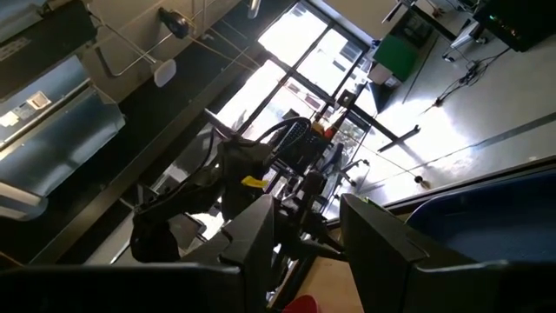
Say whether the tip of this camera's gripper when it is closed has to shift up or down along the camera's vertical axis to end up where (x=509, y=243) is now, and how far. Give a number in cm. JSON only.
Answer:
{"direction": "down", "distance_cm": 7.6}

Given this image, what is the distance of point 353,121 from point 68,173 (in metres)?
3.383

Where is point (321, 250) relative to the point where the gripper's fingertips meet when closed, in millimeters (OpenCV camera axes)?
(42, 115, 291)

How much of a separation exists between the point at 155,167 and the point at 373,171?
8.752 ft

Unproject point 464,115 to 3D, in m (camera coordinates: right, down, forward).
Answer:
(1.563, -0.358, 2.419)

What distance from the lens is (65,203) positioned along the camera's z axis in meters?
3.027

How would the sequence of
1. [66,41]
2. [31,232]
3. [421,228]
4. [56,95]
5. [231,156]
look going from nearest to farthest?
[231,156], [421,228], [66,41], [56,95], [31,232]

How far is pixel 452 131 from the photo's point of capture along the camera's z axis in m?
2.409

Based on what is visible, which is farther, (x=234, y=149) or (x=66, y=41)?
(x=66, y=41)

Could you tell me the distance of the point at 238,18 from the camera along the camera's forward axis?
4.333 meters

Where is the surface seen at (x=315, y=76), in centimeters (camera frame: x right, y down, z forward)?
(51.7, -129.5, 453.2)

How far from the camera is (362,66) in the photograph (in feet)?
15.670

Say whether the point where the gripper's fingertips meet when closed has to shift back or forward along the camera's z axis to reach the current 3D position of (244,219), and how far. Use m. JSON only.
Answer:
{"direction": "back", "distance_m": 0.029}

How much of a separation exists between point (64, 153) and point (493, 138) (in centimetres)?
352.7

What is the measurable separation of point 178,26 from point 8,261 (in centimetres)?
296.1

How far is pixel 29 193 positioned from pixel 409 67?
15.269 feet

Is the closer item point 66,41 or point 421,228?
point 421,228

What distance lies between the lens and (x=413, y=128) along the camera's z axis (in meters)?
3.150

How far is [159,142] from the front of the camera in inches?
137.20

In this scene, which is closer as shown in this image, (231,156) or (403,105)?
(231,156)

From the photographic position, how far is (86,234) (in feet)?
10.060

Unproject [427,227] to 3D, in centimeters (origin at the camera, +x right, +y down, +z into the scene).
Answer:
(23.0, 11.3, 44.6)

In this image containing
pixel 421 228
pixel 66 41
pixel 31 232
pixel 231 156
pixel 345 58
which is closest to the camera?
pixel 231 156

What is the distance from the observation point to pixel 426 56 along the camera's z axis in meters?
4.275

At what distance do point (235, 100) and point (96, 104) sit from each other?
1.815m

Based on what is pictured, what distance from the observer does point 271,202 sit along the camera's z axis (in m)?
0.097

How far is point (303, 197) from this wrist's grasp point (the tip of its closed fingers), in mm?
304
